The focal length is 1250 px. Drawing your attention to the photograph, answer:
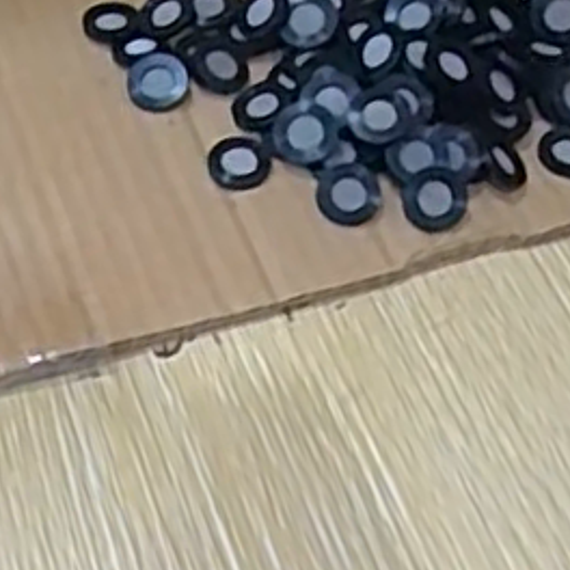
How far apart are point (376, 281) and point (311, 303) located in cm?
2.0

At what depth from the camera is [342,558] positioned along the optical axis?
31.0 centimetres

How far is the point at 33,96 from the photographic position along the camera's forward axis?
0.39 meters

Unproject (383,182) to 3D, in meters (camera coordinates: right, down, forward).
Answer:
(0.029, -0.030, 0.371)

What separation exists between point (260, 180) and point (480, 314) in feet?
0.25

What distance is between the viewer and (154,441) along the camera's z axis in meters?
0.32

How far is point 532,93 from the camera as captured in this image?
39.5 centimetres

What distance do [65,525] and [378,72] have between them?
0.17 m

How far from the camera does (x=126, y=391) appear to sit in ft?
1.08

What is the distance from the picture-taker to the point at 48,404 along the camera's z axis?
0.33 meters

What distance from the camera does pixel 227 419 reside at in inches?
13.01

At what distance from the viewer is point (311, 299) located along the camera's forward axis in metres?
0.35

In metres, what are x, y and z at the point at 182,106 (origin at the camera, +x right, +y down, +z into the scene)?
(-0.032, -0.055, 0.389)

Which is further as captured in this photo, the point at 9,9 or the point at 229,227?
the point at 9,9

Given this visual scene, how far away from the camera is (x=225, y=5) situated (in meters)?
0.41

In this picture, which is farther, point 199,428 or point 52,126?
point 52,126

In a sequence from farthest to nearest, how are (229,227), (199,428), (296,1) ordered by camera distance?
(296,1) → (229,227) → (199,428)

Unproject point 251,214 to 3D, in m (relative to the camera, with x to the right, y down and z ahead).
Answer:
(-0.010, -0.021, 0.368)

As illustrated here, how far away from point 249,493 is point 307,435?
0.92 inches

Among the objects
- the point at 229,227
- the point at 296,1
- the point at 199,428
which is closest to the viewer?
the point at 199,428

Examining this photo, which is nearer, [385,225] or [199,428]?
[199,428]

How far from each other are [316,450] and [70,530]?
6.7 cm

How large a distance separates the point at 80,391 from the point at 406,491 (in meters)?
0.09
